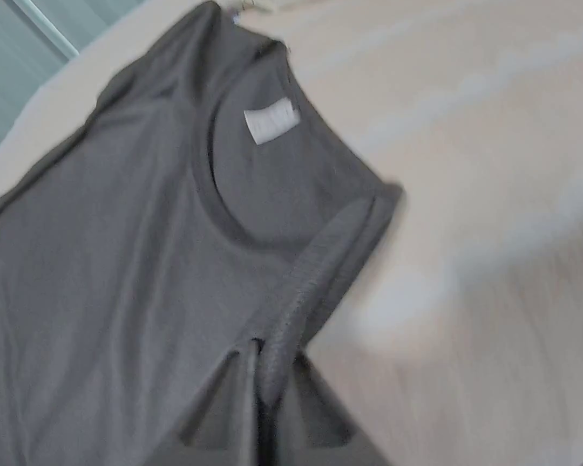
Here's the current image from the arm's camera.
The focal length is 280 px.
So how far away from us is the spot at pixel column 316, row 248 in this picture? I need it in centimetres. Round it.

About 11 cm.

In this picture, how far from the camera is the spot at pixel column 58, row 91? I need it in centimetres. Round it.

58 cm or so.

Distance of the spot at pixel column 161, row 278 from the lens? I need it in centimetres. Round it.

Roughly 15 cm.

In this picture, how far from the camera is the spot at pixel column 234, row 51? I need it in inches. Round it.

That's 8 in.

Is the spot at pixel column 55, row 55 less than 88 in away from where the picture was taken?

yes

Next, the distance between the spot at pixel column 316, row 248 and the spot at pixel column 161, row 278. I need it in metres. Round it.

About 0.09 m apart.

